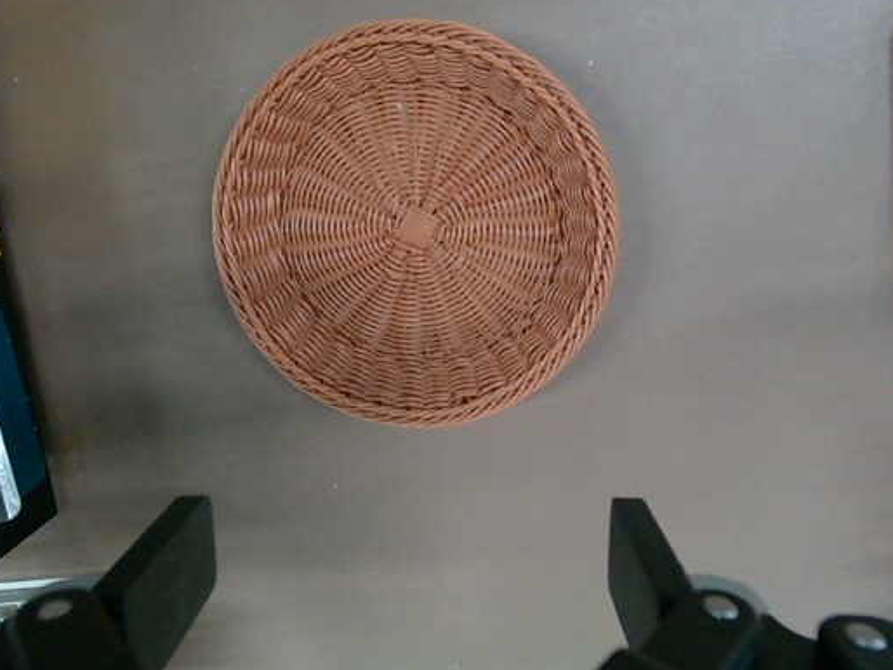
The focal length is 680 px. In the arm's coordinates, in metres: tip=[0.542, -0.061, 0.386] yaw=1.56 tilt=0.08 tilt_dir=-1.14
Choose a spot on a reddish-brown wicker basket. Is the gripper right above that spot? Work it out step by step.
Reddish-brown wicker basket: at (414, 223)
Where the gripper would land: (482, 265)
Gap right in the image ~ -0.052 m
Gap up in the image ~ 0.033 m
Image right, in the arm's axes = (cos(yaw), sin(yaw)) = (cos(1.56), sin(1.56)) = (0.011, 1.000)
Image up, in the arm's axes = (-sin(yaw), cos(yaw)) = (-1.000, 0.011)
Move = gap right * image right + gap up * image up = -0.052 * (0.011, 1.000) + 0.033 * (-1.000, 0.011) = (-0.034, -0.052) m
Target = tip + move = (0.542, -0.061) + (-0.034, -0.052) = (0.508, -0.113) m
Distance to move = sqrt((-0.034)**2 + (-0.052)**2) = 0.062 m
Lined up (within 0.02 m)? 0.062 >= 0.02, so no
